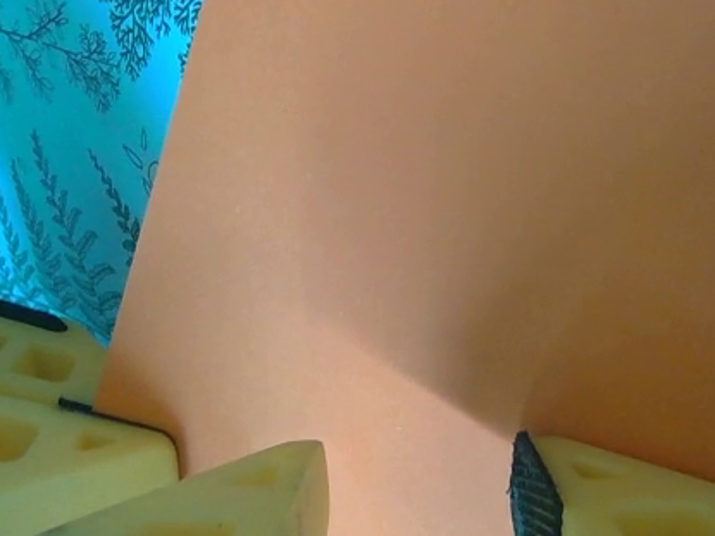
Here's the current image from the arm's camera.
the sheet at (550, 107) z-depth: 3.0 inches
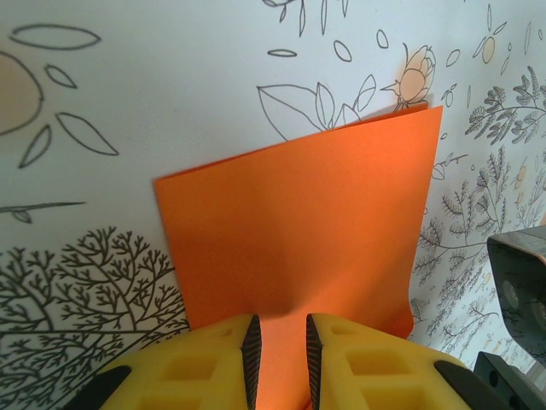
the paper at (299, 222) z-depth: 3.6 inches
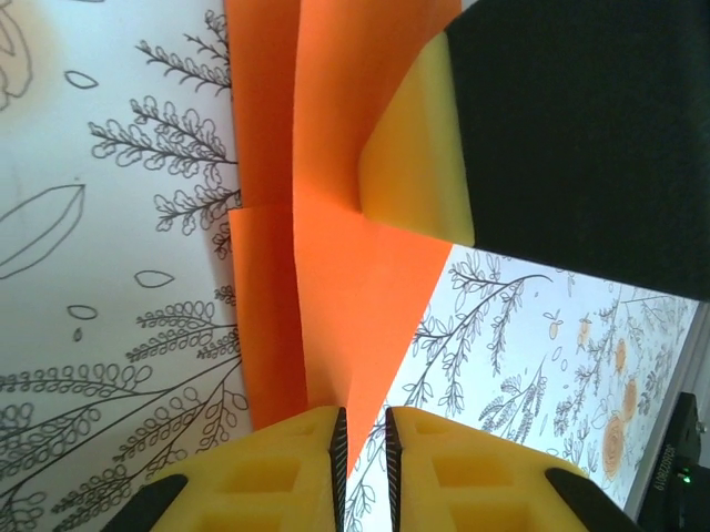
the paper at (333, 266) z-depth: 4.3 inches
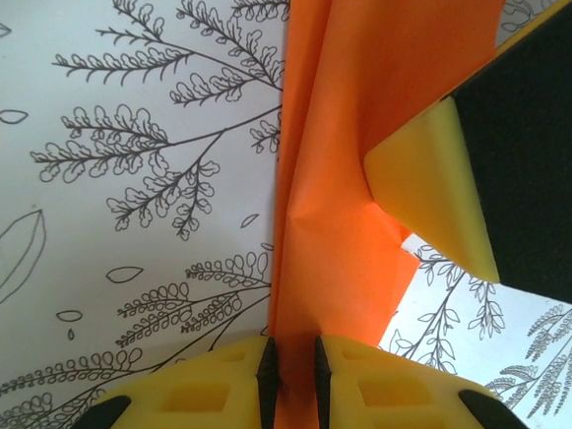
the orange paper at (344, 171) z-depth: 3.7 inches
